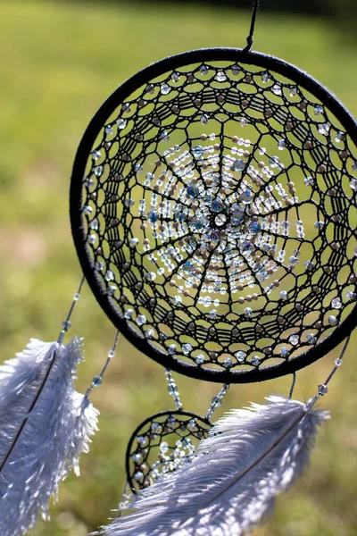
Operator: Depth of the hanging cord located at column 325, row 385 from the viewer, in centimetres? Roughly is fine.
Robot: About 54 cm
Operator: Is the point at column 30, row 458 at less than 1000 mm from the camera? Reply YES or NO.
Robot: YES
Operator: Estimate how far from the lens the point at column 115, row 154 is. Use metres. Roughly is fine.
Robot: About 0.55 m
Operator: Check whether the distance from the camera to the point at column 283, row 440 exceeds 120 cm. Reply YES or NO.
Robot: NO
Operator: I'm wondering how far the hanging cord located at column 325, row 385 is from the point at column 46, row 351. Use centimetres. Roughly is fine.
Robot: About 17 cm
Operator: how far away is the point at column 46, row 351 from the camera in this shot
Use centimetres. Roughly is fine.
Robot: About 60 cm
